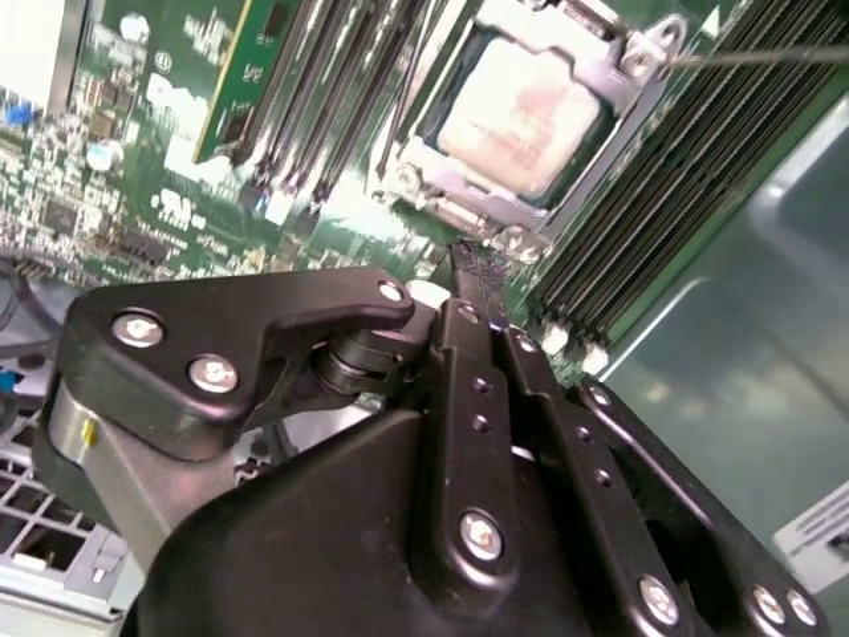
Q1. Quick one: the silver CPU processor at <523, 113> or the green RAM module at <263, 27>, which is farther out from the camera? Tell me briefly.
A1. Farther: the silver CPU processor

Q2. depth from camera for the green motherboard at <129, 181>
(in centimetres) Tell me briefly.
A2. 19.1 cm, roughly.

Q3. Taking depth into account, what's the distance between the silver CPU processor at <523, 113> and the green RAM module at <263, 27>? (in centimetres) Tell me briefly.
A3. Just about 8.2 cm.

